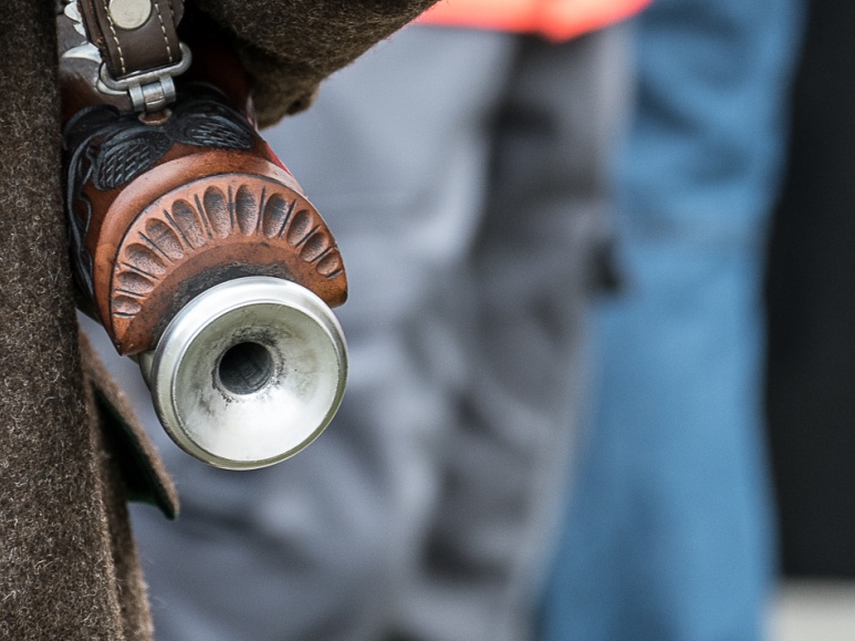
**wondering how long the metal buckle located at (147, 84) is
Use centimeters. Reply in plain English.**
Estimated 3.0 cm.

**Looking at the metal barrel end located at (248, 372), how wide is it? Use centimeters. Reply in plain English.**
Close to 6.1 cm.

